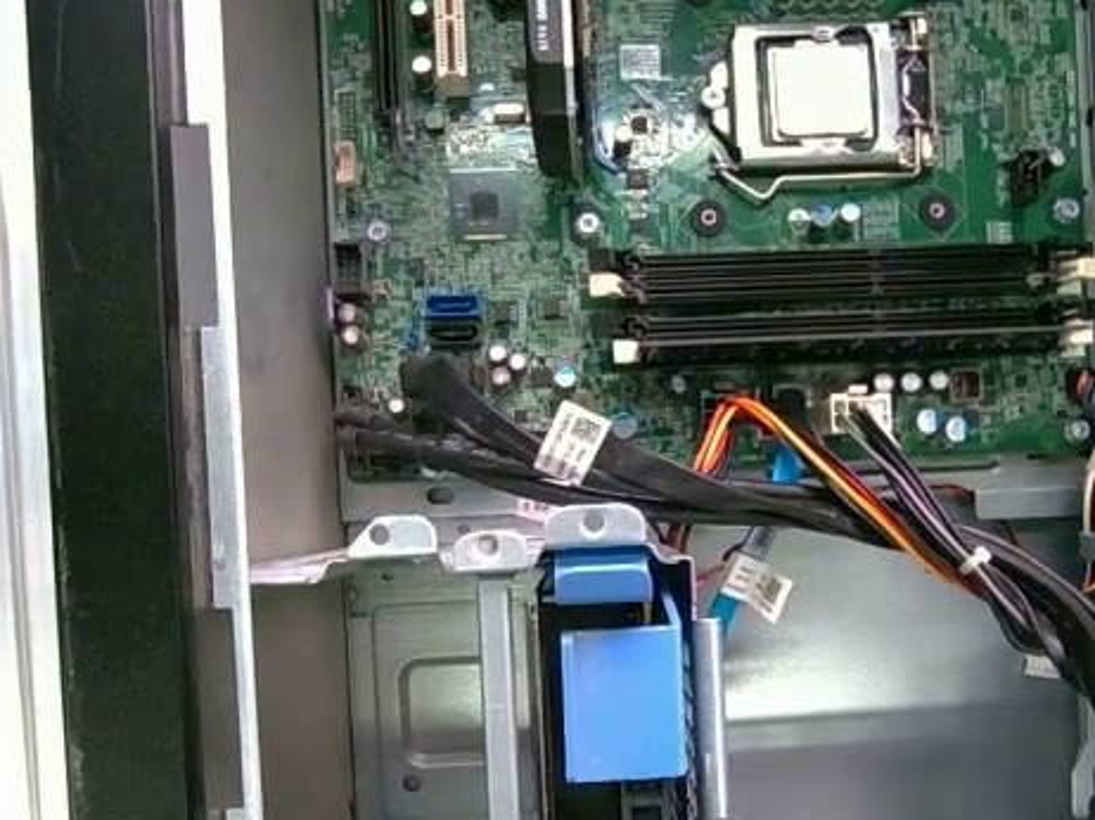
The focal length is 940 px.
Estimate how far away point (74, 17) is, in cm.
13.9
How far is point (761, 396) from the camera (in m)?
0.295
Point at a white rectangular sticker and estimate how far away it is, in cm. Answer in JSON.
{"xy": [570, 446], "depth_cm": 23.1}
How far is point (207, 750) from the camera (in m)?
0.145
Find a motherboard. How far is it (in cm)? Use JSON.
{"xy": [650, 176], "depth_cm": 29.9}
